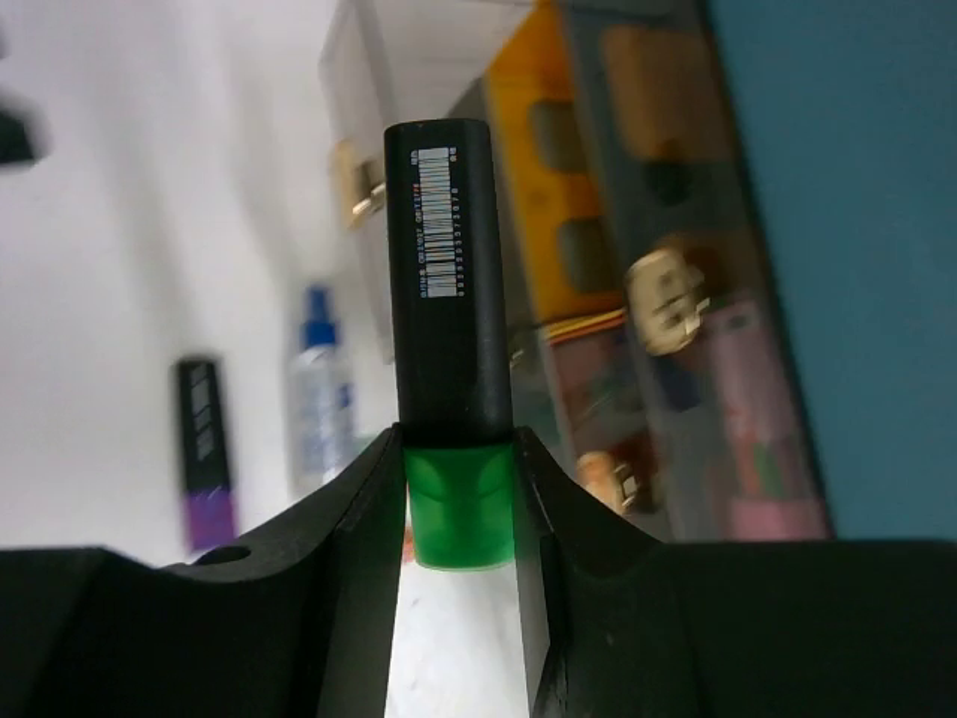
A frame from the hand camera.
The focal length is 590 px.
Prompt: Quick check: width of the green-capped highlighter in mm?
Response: 25 millimetres

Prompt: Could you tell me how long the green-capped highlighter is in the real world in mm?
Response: 100 millimetres

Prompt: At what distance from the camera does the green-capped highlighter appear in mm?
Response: 129 millimetres

